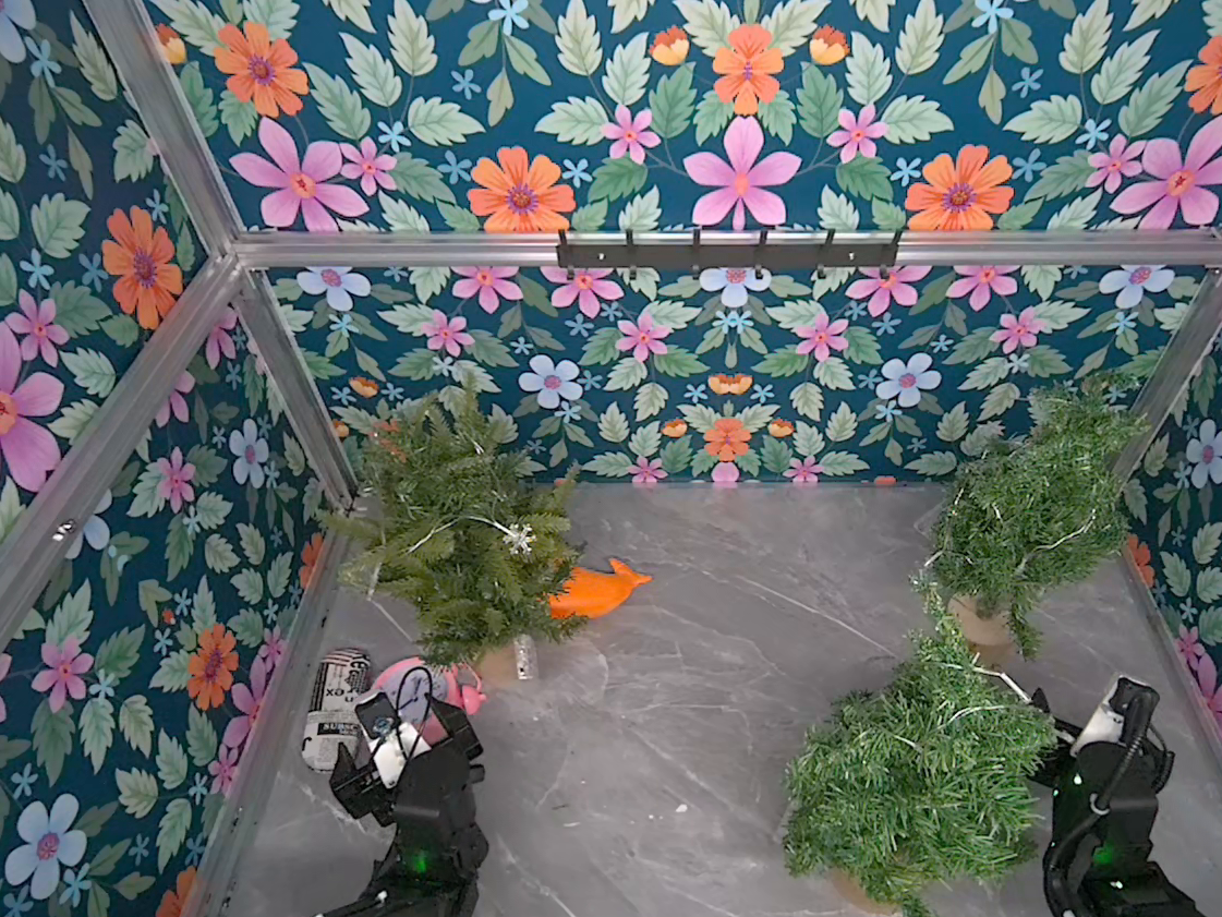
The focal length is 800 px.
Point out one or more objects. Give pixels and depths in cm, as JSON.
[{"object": "black hook rail", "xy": [569, 255], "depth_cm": 93.3}, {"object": "orange plush toy", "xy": [589, 592], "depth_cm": 106.0}]
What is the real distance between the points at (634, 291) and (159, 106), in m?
0.528
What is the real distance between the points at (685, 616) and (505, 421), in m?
0.396
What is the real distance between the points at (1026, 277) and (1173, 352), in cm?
24.3
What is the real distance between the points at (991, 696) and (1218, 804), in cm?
55.0
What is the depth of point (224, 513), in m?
0.982
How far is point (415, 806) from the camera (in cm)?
66.4
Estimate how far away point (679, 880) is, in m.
0.863
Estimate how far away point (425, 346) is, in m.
1.073
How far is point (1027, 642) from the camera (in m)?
0.908
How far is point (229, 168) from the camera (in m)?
0.889
